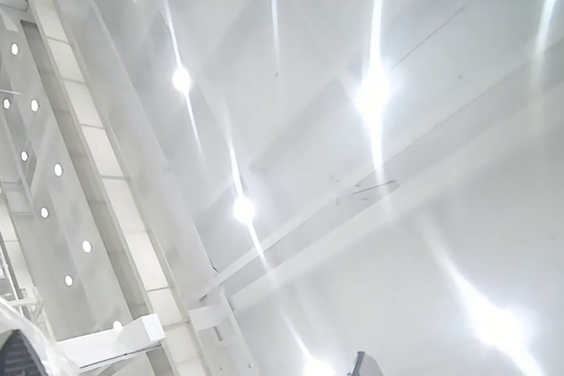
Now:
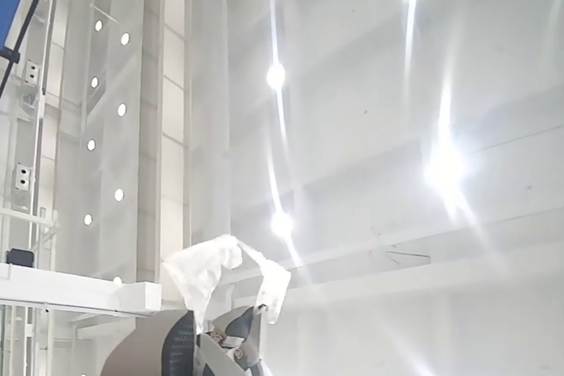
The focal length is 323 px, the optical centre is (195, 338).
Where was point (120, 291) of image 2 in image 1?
[121, 334]
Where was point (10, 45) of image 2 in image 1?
out of view
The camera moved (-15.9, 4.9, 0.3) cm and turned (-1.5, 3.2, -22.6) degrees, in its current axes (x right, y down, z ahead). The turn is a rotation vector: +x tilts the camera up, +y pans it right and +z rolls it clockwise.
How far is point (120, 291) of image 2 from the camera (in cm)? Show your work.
Same point in image 1: (121, 334)
Lens distortion: small
Corrected for the turn = (121, 334) rotated by (1.5, -3.2, 22.6) degrees = (111, 294)
Disparity in x = 111 - 120 = -9 px, too small to triangulate
Depth by eye ≈ 645.1 cm
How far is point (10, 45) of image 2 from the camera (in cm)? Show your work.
Same point in image 1: out of view, so can't triangulate
Depth by eye ≈ 219.5 cm
